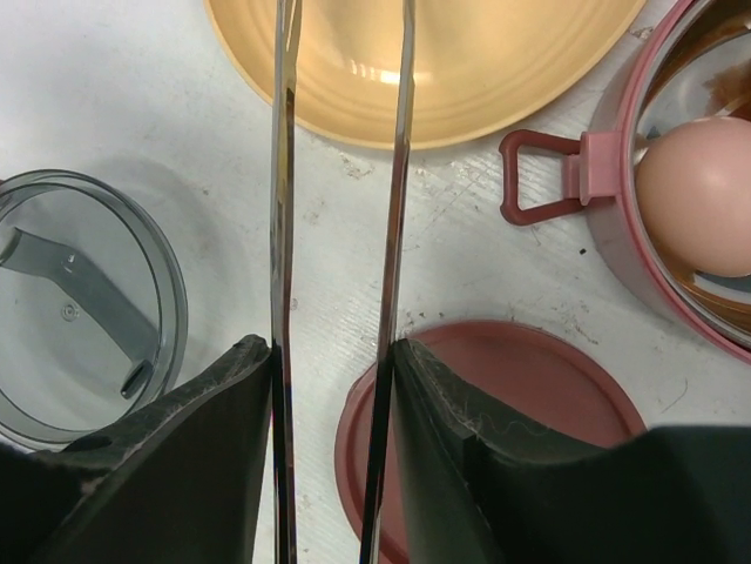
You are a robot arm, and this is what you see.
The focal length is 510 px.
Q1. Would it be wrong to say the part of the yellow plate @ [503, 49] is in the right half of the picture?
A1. No.

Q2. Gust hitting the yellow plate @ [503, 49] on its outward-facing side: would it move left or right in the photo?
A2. Left.

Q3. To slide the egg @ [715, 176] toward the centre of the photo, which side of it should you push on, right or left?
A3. Right.

